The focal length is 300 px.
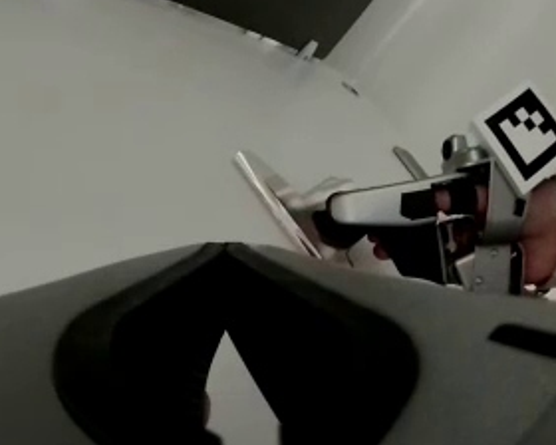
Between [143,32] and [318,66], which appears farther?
[318,66]

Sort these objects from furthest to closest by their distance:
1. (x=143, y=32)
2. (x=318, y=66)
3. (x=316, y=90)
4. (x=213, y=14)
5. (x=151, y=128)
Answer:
(x=318, y=66)
(x=316, y=90)
(x=213, y=14)
(x=143, y=32)
(x=151, y=128)

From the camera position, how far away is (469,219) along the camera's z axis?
252 millimetres

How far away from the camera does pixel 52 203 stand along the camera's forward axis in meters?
0.15

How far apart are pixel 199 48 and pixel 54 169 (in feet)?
1.00

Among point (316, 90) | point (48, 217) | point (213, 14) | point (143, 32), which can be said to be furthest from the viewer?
point (316, 90)

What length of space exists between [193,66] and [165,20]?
116mm

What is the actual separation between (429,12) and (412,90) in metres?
0.28

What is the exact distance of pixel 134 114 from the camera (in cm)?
22.7

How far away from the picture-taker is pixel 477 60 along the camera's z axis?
85.9 centimetres

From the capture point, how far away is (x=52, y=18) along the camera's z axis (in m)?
0.19

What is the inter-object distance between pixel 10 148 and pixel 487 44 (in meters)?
1.24

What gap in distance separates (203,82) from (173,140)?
129 mm

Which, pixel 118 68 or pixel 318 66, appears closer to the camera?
pixel 118 68

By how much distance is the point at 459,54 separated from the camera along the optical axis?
2.873 ft

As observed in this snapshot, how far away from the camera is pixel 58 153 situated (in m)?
0.16

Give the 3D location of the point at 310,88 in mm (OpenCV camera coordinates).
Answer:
(79, -281, 607)

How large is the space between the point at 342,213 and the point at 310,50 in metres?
0.62

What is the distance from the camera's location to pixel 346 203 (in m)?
0.26

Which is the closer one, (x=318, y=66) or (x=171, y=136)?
(x=171, y=136)

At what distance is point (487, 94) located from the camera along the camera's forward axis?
0.89 metres

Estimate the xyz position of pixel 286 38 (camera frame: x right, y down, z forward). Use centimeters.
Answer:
(3.6, -42.6, 62.2)

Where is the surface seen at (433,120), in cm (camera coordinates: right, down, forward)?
(56.4, -32.1, 99.6)
